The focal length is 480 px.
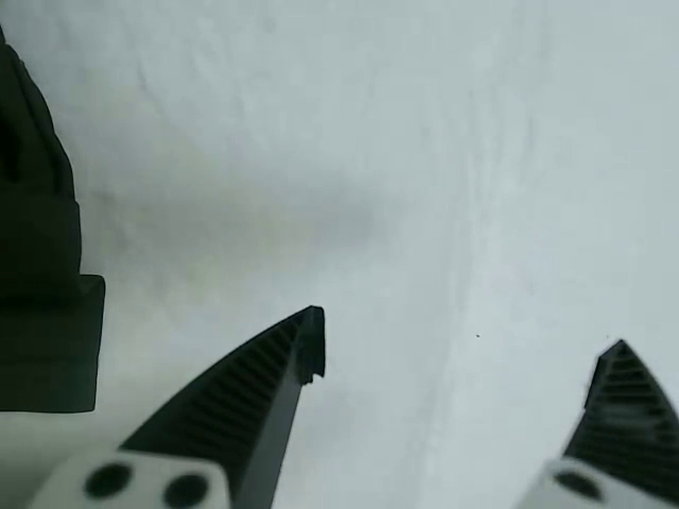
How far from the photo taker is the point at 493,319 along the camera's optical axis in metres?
0.190

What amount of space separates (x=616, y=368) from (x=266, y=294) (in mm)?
117

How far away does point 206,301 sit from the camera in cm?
17.6

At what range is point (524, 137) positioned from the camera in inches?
7.44

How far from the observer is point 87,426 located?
0.566 feet

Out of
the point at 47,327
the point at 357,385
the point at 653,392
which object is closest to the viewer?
the point at 653,392

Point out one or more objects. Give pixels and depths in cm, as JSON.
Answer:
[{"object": "shirt", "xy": [42, 318], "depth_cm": 15.2}]

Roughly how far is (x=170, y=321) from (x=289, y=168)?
71mm

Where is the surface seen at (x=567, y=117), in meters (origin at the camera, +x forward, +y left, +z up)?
(0.191, -0.086, 0.055)

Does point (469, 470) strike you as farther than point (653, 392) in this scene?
Yes

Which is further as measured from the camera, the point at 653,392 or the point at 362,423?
the point at 362,423

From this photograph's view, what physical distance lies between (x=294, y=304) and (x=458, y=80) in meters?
0.107

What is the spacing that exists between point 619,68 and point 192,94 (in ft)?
0.547

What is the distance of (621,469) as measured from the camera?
77 mm

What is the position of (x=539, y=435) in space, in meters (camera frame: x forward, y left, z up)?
(0.195, -0.076, -0.073)

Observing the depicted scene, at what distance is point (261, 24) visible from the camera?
17.4cm

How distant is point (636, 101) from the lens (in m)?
0.194

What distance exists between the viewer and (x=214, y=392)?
0.096m
